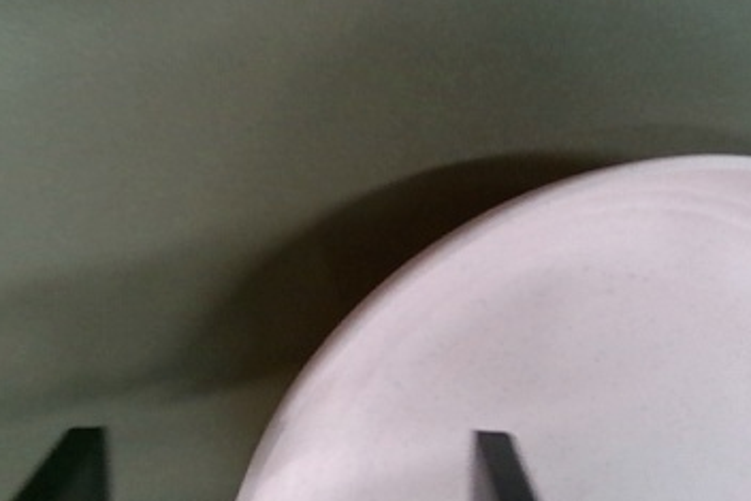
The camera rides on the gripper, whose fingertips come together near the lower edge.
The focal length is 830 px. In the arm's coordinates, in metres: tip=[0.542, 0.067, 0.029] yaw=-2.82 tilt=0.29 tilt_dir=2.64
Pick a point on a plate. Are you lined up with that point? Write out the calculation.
Plate: at (656, 386)
Spot straight below the gripper: (278, 454)
Offset right in the image ≈ 0.101 m
Offset up in the image ≈ -0.008 m (as if seen from straight overhead; perspective puts the point's pixel above the landing spot)
Image right, in the arm's axes = (cos(yaw), sin(yaw)) = (cos(-2.82), sin(-2.82)) = (-0.949, -0.316)
Image up, in the arm's axes = (-sin(yaw), cos(yaw)) = (0.316, -0.949)
Move = offset right × image right + offset up × image up = 0.101 × (-0.949, -0.316) + (-0.008) × (0.316, -0.949) = (-0.098, -0.024) m
Target = tip + move = (0.542, 0.067) + (-0.098, -0.024) = (0.444, 0.043) m
Length of the move = √((-0.098)² + (-0.024)²) = 0.101 m
Lined up (within 0.02 m)? 0.101 ≥ 0.02, so no
